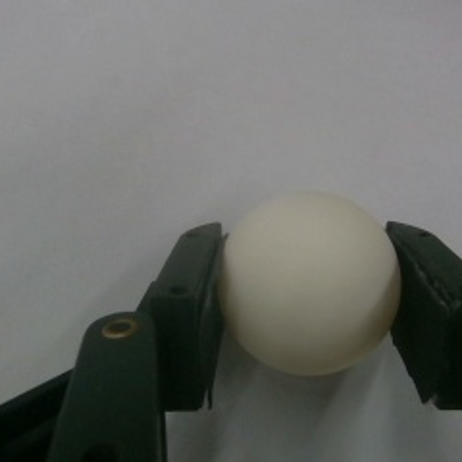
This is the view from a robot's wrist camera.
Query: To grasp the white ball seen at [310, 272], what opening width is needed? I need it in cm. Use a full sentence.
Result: From the image, the width of the white ball seen at [310, 272] is estimated at 3.5 cm.
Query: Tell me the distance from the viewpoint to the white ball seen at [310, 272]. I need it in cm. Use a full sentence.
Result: Relative to the camera, the white ball seen at [310, 272] sits at a depth of 7.5 cm.
